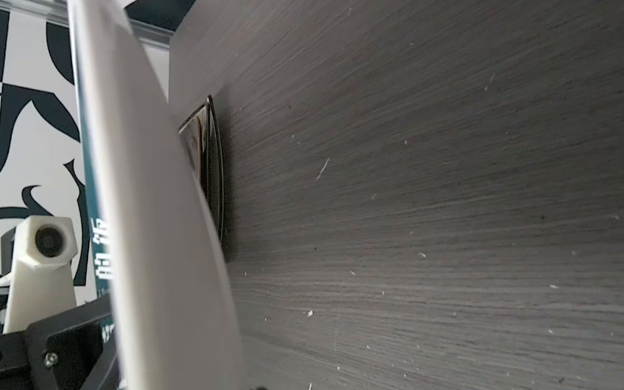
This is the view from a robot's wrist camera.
Need depth of the point at (459, 221) from the camera. I need it in metres. No need to be exact. Use a full sentence.

The point at (459, 221) is at a depth of 0.25 m.

Find the distance between the point at (379, 371) and the camera. I need it in metres. No need to be exact. Use a full sentence.

From where the picture was taken, the point at (379, 371) is about 0.28 m away.

Between the point at (307, 37) and the point at (619, 250), what's closest to the camera? Use a full sentence.

Of the point at (307, 37) and the point at (619, 250), the shallower in depth is the point at (619, 250).

depth from camera for the point at (347, 67)
I need it in metres. No need to be exact. Use a full sentence.

The point at (347, 67) lies at roughly 0.33 m from the camera.

Which is the more faraway one, the point at (520, 295) or the point at (430, 16)? Use a full sentence.

Between the point at (430, 16) and the point at (520, 295), the one that lies farther from the camera is the point at (430, 16).

